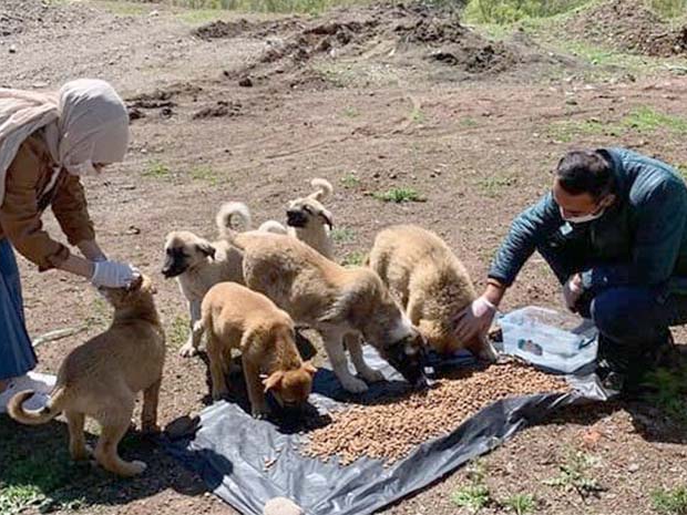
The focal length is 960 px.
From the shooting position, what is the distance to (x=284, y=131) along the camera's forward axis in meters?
11.1

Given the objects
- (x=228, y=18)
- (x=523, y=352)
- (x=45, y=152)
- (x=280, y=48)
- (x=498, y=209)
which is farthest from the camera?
(x=228, y=18)

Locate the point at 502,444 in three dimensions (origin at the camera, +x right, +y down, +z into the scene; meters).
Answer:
(0.77, 0.91, 4.70)

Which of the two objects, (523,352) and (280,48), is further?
(280,48)

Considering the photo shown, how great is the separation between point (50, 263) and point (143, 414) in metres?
0.96

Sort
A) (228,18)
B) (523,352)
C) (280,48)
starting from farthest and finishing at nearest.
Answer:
(228,18) > (280,48) > (523,352)

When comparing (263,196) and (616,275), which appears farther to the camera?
(263,196)

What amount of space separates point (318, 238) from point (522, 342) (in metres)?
1.80

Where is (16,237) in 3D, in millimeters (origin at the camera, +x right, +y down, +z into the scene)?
(-1512, -92, 4441)

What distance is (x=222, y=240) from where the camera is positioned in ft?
20.3

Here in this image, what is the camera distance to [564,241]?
211 inches

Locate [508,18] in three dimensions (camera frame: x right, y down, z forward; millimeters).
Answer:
(3492, -5079, 20498)

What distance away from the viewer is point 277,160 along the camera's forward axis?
9987mm

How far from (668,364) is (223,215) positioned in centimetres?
287

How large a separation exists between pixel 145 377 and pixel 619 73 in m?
10.9

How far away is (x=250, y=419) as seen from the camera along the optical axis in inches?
198

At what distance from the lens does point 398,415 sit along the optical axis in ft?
16.1

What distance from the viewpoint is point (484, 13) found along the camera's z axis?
20.7 m

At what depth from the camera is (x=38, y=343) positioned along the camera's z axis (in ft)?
19.9

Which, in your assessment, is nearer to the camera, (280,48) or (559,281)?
(559,281)

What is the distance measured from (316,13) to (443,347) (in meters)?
14.7

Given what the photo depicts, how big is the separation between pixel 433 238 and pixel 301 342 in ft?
3.47

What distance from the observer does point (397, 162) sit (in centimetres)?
972
